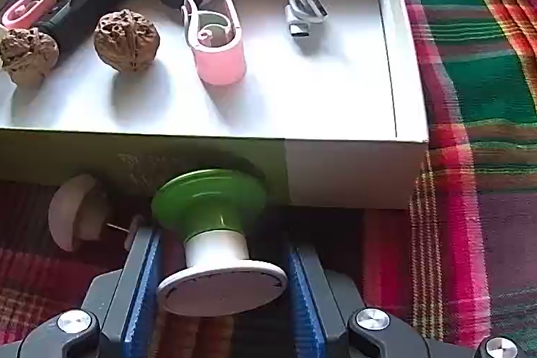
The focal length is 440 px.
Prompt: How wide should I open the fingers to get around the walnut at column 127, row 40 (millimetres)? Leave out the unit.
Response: 27

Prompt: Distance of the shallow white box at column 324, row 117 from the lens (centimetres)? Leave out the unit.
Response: 15

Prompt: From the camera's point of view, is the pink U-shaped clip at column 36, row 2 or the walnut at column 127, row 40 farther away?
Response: pink U-shaped clip

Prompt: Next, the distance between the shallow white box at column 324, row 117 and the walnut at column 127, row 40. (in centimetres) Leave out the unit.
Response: 8

